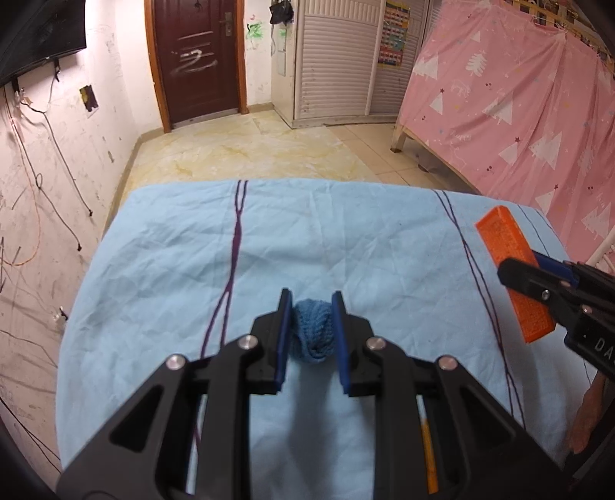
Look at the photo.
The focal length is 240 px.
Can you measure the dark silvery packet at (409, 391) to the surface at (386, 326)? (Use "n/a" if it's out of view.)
n/a
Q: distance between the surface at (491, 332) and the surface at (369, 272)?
Estimated: 113 millimetres.
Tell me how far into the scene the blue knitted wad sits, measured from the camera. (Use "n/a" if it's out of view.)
Estimated at 112 millimetres.
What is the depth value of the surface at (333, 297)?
About 116 millimetres from the camera.
